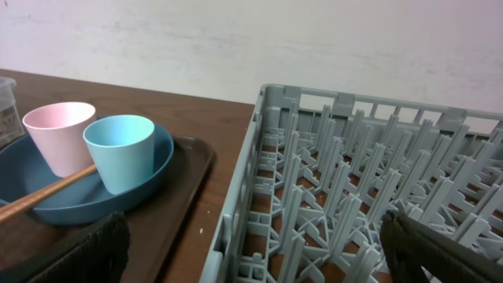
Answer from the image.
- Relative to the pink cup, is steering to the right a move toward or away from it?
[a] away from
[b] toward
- [a] away from
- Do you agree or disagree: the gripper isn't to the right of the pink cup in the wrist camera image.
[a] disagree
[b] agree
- [a] disagree
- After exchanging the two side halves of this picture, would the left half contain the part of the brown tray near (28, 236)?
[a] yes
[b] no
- [b] no
